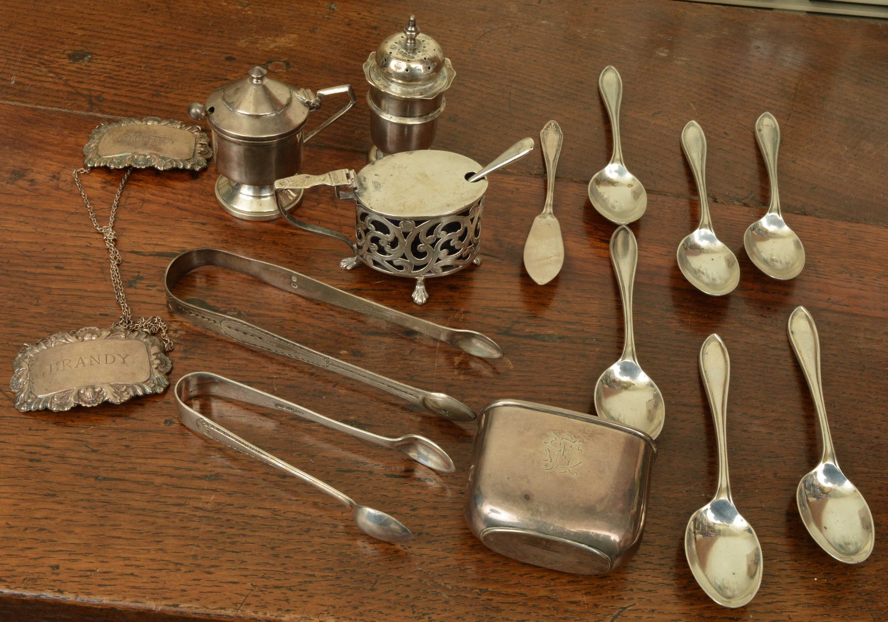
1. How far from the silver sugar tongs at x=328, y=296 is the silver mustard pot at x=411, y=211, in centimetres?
Estimated: 5.4 cm.
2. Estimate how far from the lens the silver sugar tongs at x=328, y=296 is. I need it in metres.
Somewhere near 0.542 m.
